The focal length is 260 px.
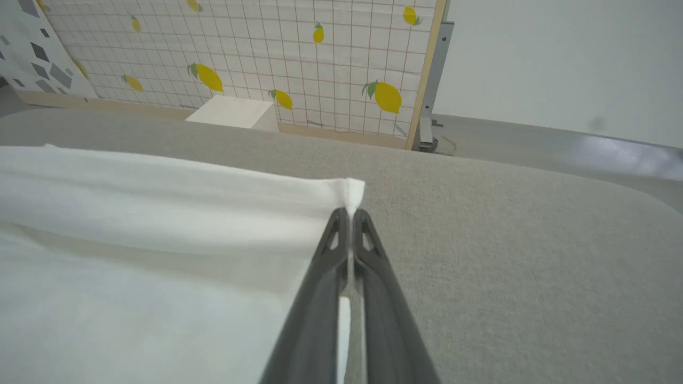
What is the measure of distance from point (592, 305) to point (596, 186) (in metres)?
0.182

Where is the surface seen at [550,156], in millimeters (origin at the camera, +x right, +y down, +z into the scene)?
(749, -124, 917)

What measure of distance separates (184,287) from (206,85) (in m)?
0.902

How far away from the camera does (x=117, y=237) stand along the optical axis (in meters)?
0.196

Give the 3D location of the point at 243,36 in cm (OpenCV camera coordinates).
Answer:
(-28.3, -45.0, 75.1)

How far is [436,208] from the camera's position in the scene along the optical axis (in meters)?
0.259

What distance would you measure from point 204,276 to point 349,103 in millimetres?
722

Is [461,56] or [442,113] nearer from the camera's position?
[461,56]

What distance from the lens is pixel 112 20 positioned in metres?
0.797

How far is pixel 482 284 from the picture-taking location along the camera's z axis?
199 mm

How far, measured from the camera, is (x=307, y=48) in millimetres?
732

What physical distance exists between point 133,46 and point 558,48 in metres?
1.336

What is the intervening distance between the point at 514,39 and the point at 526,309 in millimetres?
856

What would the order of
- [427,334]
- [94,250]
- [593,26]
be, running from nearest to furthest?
1. [427,334]
2. [94,250]
3. [593,26]

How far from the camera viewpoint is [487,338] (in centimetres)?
17.1

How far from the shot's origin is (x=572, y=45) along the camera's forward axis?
719mm

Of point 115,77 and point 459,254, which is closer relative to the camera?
point 459,254

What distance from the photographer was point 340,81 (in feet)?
2.551

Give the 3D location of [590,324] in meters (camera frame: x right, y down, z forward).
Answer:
(0.181, 0.096, 0.181)

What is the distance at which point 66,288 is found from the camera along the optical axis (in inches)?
7.43

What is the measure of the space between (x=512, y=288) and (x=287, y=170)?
23.7 centimetres

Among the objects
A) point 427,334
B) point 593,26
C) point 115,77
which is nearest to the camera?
point 427,334

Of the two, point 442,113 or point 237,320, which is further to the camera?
point 442,113
